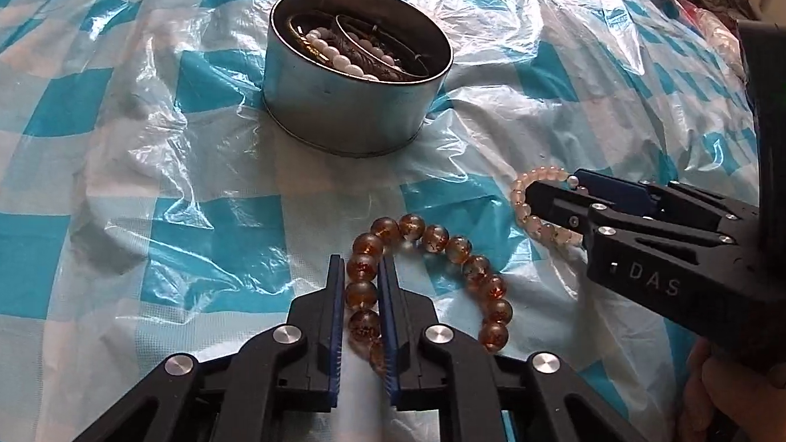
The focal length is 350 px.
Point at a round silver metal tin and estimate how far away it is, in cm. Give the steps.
Location: (358, 114)
Edge pixels: (267, 37), (431, 103)
Apparent span = sqrt((431 - 267)^2 + (103 - 37)^2) = 177 px
Real span ≈ 8.4 cm
Depth = focal length * real span / apparent span = 350 * 8.4 / 177 = 16.6 cm
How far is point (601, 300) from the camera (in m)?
0.120
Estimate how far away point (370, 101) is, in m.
0.150
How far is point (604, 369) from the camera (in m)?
0.101
